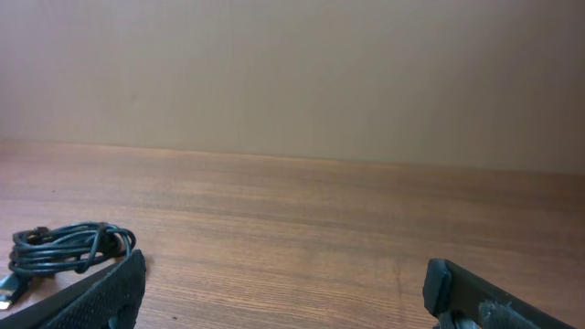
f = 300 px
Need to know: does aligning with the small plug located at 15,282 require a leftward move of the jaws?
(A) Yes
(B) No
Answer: A
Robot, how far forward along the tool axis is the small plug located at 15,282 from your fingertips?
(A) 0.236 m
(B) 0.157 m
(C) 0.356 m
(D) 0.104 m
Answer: B
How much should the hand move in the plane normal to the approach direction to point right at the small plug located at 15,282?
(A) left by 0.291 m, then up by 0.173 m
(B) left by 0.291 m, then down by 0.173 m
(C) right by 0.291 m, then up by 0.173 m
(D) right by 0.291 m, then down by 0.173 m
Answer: B
